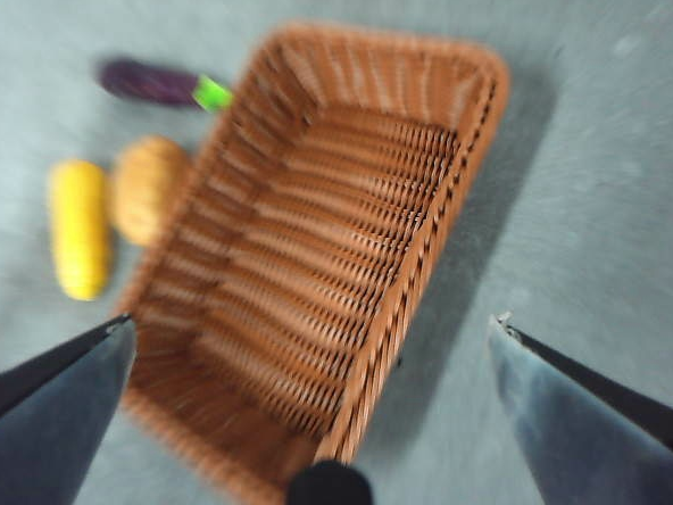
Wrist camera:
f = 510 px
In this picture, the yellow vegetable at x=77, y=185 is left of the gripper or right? Left.
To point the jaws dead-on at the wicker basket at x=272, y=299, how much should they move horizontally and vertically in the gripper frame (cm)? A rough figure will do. 4 cm to the left, 11 cm down.
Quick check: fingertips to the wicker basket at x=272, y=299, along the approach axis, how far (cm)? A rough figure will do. 22 cm.
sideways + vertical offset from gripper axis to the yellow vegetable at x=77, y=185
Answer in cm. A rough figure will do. 22 cm to the left, 6 cm down.
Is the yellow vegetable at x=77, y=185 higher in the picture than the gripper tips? Yes.
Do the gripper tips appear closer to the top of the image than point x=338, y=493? Yes.
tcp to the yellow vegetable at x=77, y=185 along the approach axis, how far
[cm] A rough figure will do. 32 cm.
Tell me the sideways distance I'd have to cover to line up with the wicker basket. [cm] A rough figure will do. 4 cm to the left.
